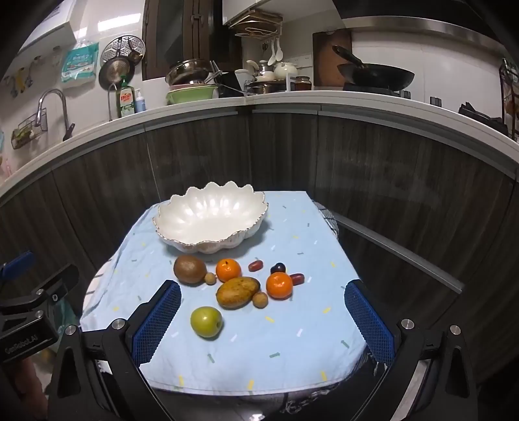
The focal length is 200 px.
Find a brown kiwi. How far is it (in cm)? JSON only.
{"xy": [190, 269], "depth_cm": 33.4}
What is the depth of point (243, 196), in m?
0.559
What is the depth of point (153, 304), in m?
0.078
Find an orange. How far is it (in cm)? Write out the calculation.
Pixel: (227, 268)
Edge pixels: (216, 273), (239, 264)
Span in pixels = sqrt((239 - 216)^2 + (273 - 264)^2) = 25 px
Actual span ≈ 4.6 cm
Distance = focal length * actual span / span in pixels = 200 * 4.6 / 25 = 36.8 cm
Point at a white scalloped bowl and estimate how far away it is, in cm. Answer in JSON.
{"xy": [210, 220], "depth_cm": 53.7}
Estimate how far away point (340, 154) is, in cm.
52.6
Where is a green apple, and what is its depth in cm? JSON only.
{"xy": [206, 319], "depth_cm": 24.6}
